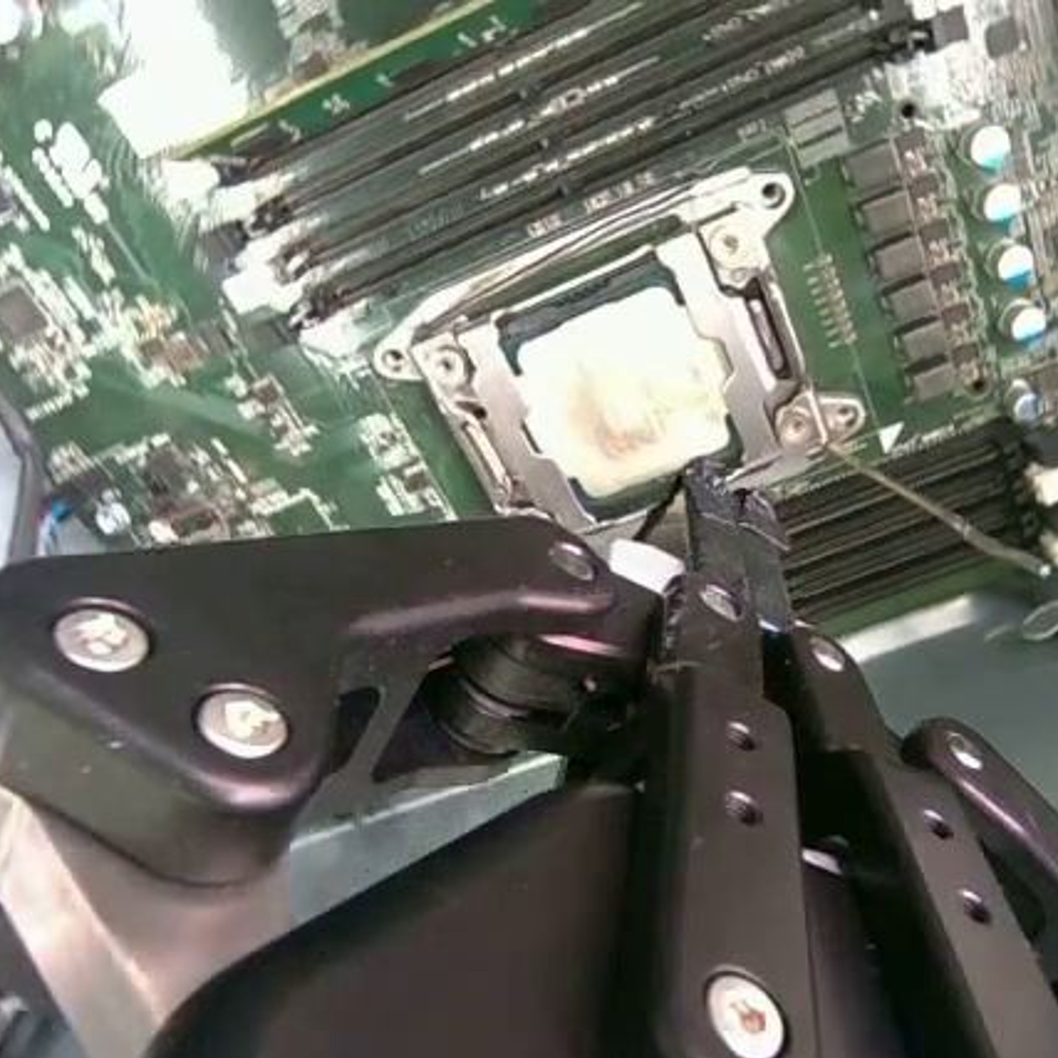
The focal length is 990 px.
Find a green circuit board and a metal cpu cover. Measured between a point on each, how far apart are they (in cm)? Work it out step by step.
Green circuit board: at (55, 167), depth ≈ 20.7 cm
Metal cpu cover: at (655, 360), depth ≈ 22.4 cm
Gap across the image ≈ 13.3 cm
Depth gap = 22.4 − 20.7 = 1.7 cm
Straight-line distance = √(gap across the image² + depth gap²) = √(13.3² + 1.7²) = 13.4 cm
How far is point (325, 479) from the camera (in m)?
0.247
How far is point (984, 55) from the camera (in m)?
0.200
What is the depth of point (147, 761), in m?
0.063
